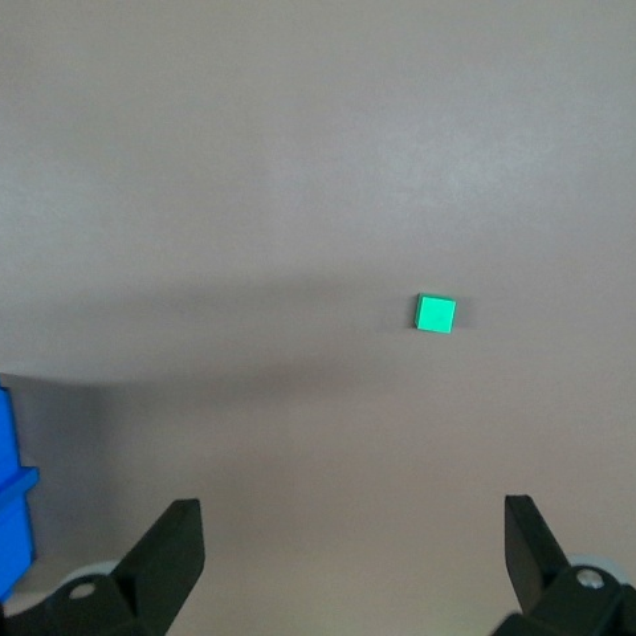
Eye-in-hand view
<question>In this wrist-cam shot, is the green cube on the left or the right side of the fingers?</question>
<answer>right</answer>
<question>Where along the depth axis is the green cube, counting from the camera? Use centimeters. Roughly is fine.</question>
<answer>approximately 54cm</answer>
